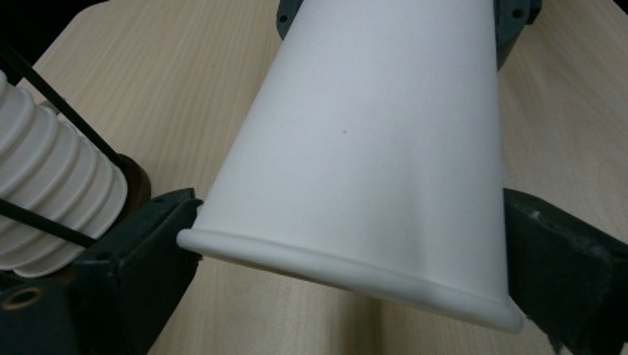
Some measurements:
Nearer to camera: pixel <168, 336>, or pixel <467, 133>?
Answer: pixel <467, 133>
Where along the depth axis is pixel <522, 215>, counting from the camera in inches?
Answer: 2.7 inches
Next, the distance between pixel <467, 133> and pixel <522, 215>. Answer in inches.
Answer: 0.9 inches
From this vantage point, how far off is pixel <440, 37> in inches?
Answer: 2.9 inches
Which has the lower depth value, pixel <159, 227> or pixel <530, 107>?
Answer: pixel <159, 227>
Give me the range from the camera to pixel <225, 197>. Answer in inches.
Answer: 2.6 inches
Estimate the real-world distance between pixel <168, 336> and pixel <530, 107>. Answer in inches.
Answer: 9.7 inches
